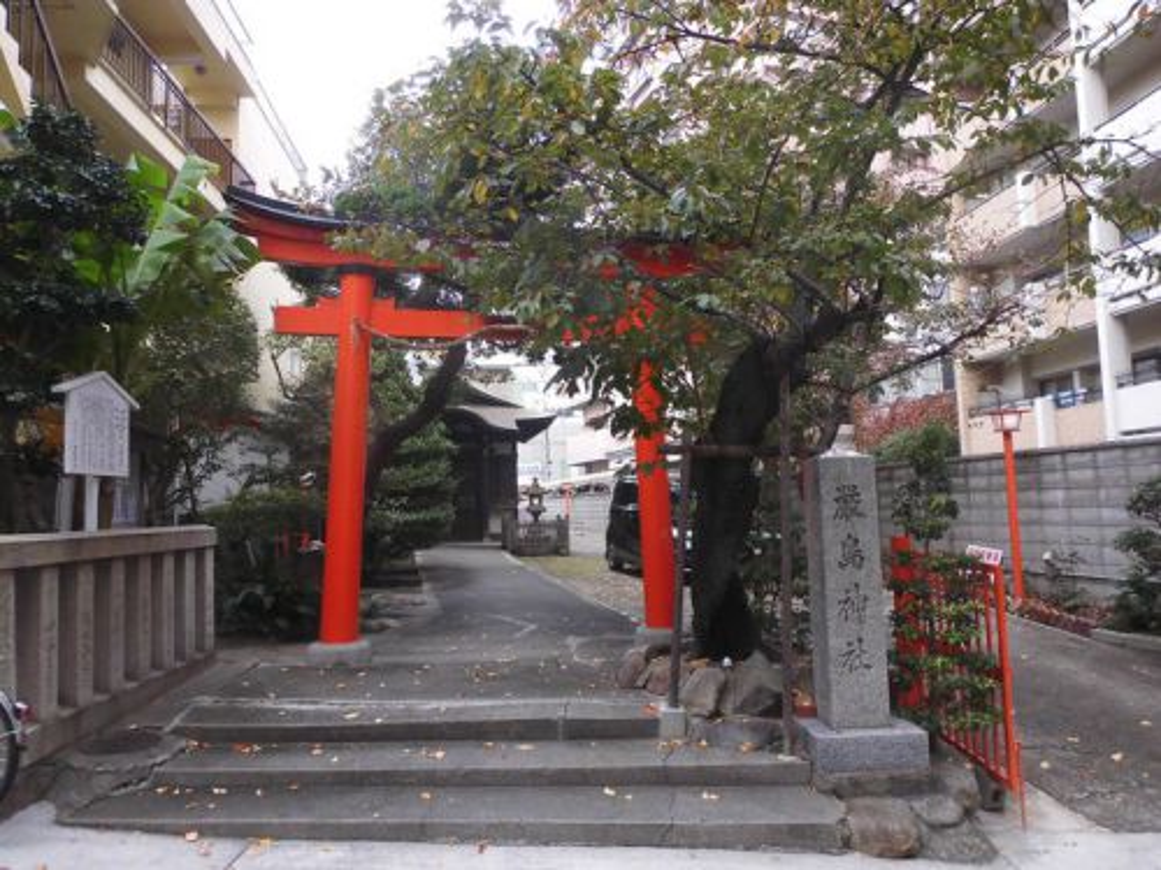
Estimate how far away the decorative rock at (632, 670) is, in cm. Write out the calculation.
Endpoints: (639, 647), (626, 689)
True span ≈ 35.5 cm
Apparent span = √((639 − 626)² + (689 − 647)²) = 44 px
Focal length ≈ 880 px
Depth = focal length × true span ÷ apparent span = 880 × 35.5 ÷ 44 = 710.0 cm
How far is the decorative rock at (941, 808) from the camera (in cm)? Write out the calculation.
Endpoints: (913, 811), (964, 808)
True span ≈ 29.2 cm
Apparent span = √((964 − 913)² + (811 − 808)²) = 51 px
Depth = focal length × true span ÷ apparent span = 880 × 29.2 ÷ 51 = 503.8 cm
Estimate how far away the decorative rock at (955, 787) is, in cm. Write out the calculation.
Endpoints: (967, 762), (967, 811)
True span ≈ 29.4 cm
Apparent span = 811 − 762 = 49 px
Depth = focal length × true span ÷ apparent span = 880 × 29.4 ÷ 49 = 528.0 cm
